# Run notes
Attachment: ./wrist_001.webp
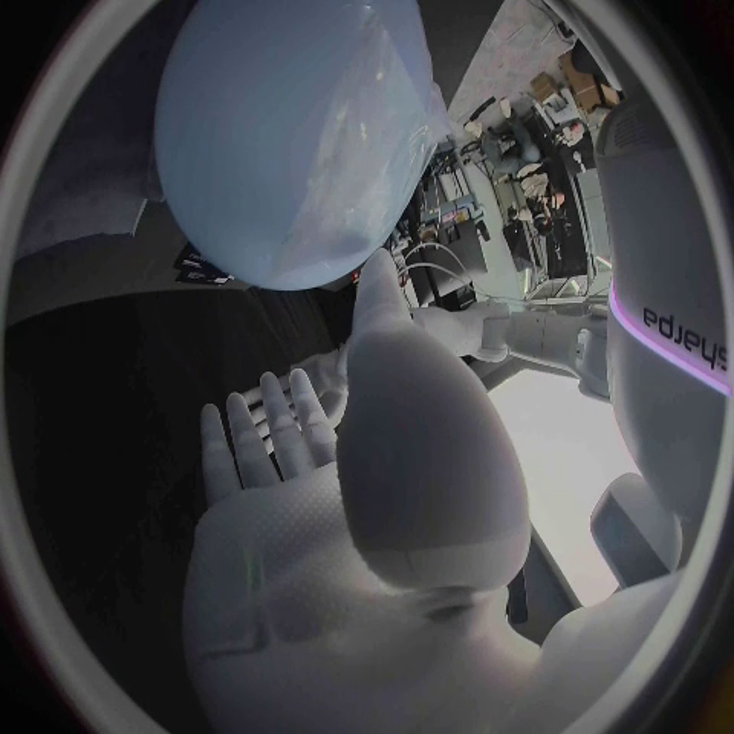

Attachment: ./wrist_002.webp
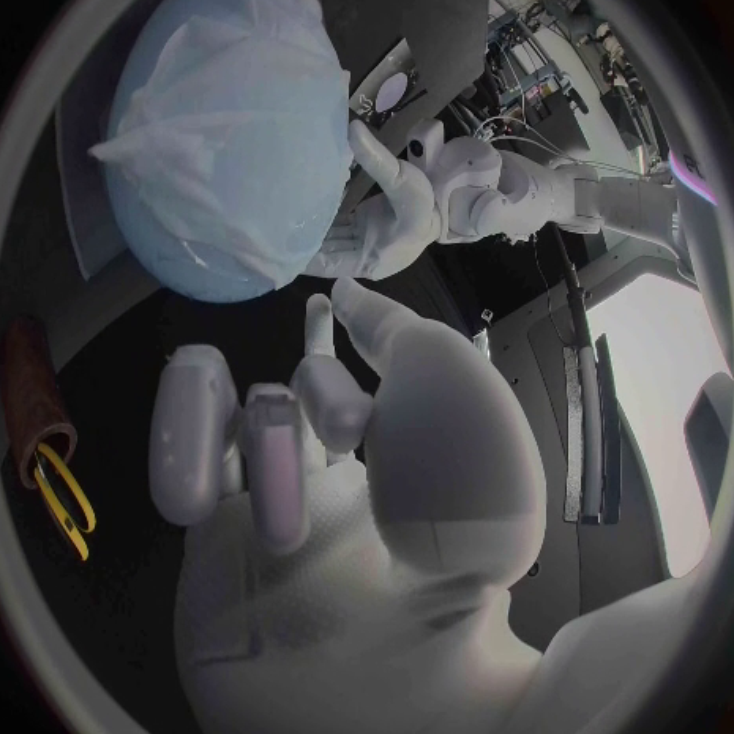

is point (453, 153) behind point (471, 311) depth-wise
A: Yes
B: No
B
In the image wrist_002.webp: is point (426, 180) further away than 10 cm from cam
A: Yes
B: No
A
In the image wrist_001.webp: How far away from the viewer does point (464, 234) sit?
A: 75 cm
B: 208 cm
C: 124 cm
C
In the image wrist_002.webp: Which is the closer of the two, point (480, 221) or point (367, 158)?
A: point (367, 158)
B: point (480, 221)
A
